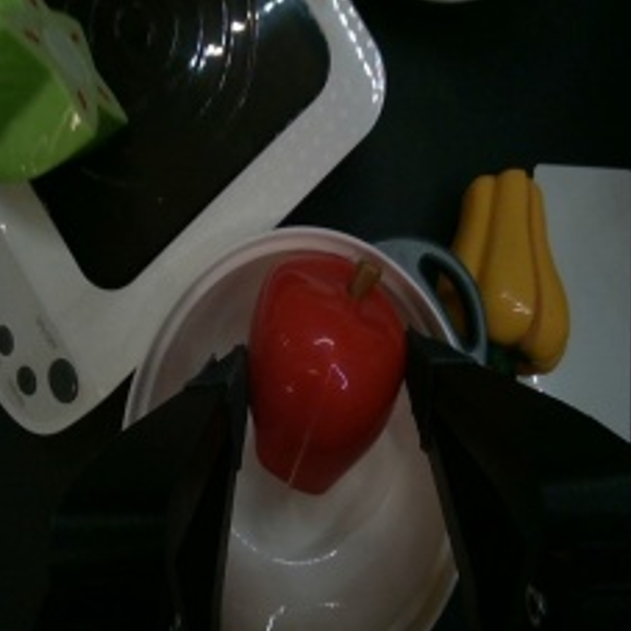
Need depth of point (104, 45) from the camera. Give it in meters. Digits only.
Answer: 0.160
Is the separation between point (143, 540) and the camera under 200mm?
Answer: Yes.
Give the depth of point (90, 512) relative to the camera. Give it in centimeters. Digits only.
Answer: 7.0
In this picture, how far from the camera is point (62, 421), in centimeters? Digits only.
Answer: 16.3
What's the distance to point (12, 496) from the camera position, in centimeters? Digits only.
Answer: 18.6
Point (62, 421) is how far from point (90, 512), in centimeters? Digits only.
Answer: 11.0
